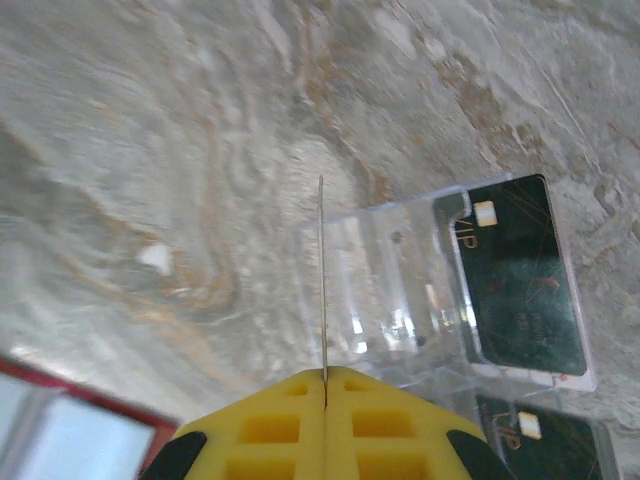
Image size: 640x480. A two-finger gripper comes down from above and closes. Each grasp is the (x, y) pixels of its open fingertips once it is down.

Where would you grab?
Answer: [[310, 266], [328, 181]]

